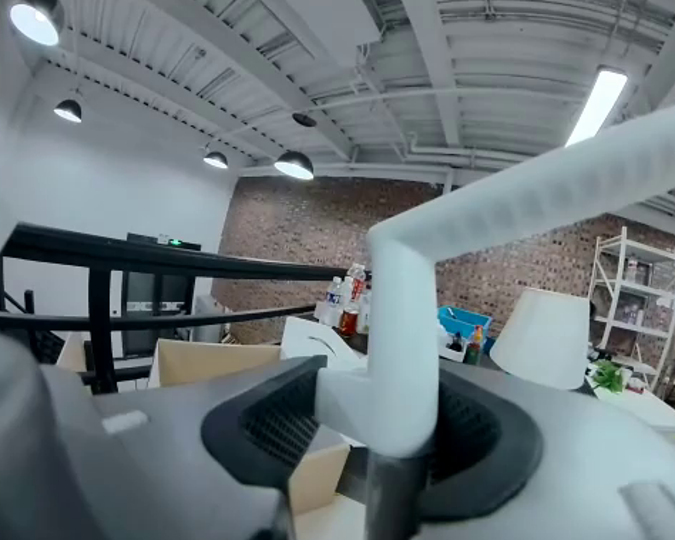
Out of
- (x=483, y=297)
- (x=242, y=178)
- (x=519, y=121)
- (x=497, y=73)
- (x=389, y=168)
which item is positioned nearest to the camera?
(x=497, y=73)

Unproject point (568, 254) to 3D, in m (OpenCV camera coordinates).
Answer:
(2.808, -0.134, 1.741)

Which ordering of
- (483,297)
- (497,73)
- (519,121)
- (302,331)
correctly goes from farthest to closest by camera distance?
(483,297)
(519,121)
(497,73)
(302,331)

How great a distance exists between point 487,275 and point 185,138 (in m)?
6.618

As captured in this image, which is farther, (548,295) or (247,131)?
(247,131)

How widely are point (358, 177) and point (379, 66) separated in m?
1.984

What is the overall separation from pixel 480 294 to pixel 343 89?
3.141 m

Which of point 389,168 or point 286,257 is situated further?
point 286,257

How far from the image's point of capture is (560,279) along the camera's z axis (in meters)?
1.807

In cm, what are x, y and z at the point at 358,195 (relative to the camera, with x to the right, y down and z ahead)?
(33.3, -126.2, 351.3)

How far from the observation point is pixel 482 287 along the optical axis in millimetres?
2379

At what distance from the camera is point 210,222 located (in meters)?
5.411

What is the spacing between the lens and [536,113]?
1311 mm

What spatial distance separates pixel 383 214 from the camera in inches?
126.85

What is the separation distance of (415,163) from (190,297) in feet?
20.252

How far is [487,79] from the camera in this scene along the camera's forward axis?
1.260 m

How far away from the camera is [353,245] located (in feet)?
11.434

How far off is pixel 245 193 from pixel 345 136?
3470 mm

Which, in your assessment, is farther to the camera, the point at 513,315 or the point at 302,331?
the point at 302,331

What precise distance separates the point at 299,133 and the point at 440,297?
3.754 m

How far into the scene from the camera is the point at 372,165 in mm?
3203

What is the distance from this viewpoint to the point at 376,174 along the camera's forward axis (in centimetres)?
332.4

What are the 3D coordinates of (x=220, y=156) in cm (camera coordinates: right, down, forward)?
(-245.5, -224.4, 385.3)
